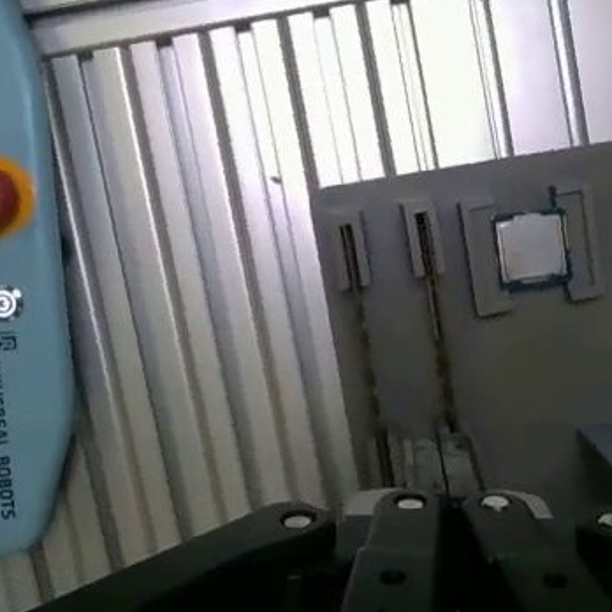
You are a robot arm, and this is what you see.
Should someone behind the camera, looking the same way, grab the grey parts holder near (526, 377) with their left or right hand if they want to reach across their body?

Left

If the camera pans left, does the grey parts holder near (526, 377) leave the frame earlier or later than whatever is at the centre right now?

Earlier

